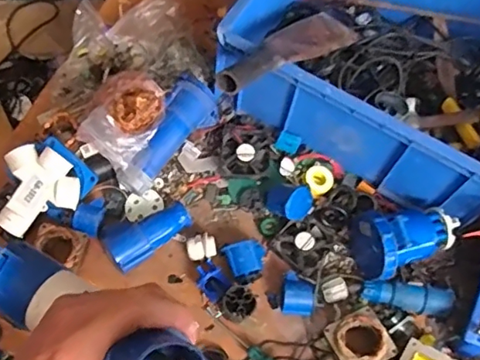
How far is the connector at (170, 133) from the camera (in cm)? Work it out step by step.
Endpoints: (205, 85), (127, 190)
Actual size ≈ 21.6 cm
Apparent size = sqrt((205 - 127)^2 + (190 - 85)^2) = 131 px
Focal length ≈ 530 px
Distance from the camera = focal length * actual size / apparent size = 530 * 21.6 / 131 = 87.4 cm
